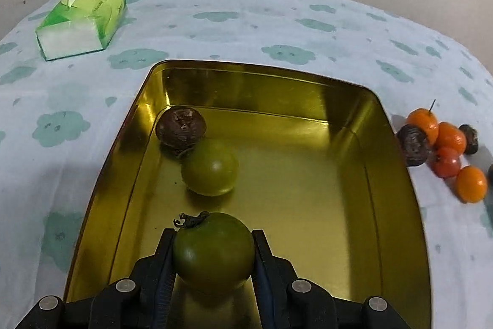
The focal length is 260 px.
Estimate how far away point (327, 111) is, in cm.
19.9
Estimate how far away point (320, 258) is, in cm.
14.9
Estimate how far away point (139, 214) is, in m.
0.164
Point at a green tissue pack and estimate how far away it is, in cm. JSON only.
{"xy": [83, 18], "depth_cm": 24.4}
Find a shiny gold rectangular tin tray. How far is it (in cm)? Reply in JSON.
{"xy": [395, 204], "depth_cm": 13.7}
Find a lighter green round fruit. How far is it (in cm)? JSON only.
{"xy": [210, 168], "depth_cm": 15.3}
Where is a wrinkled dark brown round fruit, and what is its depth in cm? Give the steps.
Location: (180, 127)
Opposite edges: (162, 146), (196, 110)
Apparent size = √((196 − 162)² + (146 − 110)²) = 50 px
Actual size ≈ 3.6 cm
Depth = focal length × actual size / apparent size = 260 × 3.6 / 50 = 18.7 cm
